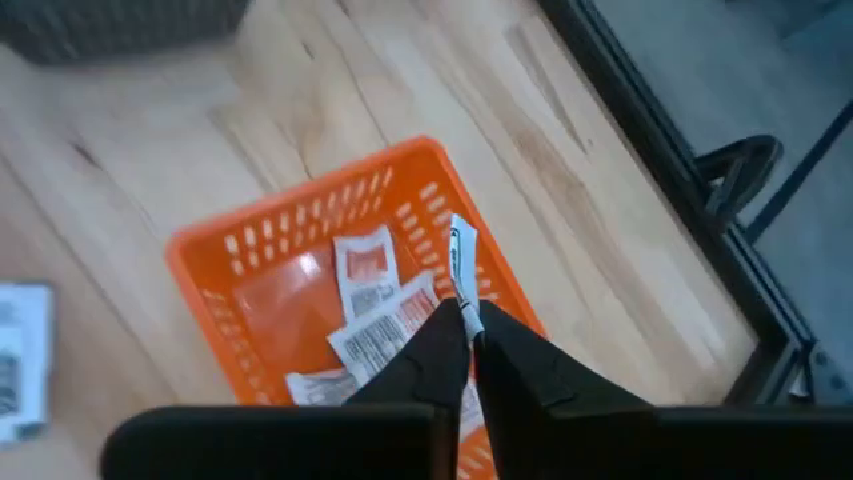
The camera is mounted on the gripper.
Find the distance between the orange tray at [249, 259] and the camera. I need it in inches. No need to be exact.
around 7 inches
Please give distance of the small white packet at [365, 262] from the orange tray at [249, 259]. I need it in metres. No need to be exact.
around 0.06 metres
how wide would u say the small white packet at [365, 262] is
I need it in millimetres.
around 29 millimetres
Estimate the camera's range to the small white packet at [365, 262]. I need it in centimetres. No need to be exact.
around 21 centimetres
